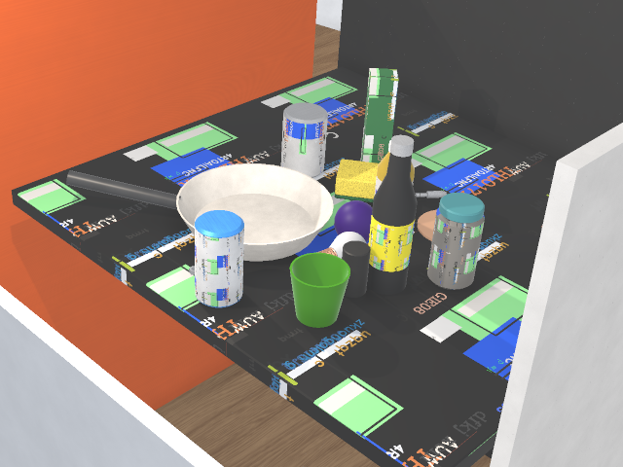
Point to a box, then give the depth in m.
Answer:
[379,114], 1.613 m

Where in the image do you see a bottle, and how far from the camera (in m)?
[392,222], 1.328 m

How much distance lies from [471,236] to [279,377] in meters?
0.34

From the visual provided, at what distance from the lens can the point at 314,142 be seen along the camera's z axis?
5.321 feet

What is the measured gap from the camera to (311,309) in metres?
1.30

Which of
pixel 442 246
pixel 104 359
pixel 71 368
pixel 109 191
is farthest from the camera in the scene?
pixel 104 359

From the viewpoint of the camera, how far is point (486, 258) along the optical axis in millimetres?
1487

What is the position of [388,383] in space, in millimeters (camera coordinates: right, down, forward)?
(97, 189, 1234)

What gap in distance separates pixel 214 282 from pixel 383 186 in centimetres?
26.1

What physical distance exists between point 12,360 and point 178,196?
428 mm

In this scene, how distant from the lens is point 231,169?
5.218 ft

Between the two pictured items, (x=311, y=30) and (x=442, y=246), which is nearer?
(x=442, y=246)

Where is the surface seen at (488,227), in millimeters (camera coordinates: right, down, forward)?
(281, -10, 1563)

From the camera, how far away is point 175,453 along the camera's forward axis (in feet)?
3.12

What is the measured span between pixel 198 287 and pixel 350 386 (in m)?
0.26

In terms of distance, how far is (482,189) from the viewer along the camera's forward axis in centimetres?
166.4

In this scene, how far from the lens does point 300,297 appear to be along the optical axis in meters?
1.30

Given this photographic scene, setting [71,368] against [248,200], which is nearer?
[71,368]

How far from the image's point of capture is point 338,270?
52.50 inches
